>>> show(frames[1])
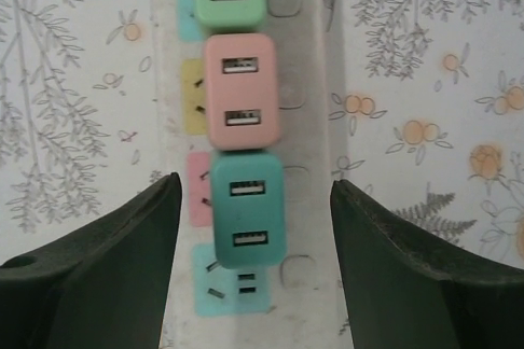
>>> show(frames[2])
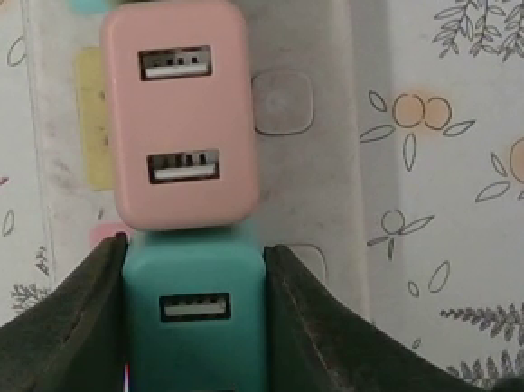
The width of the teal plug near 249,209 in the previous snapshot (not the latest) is 1.0 in.
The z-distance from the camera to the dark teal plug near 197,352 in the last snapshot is 4.8 in.
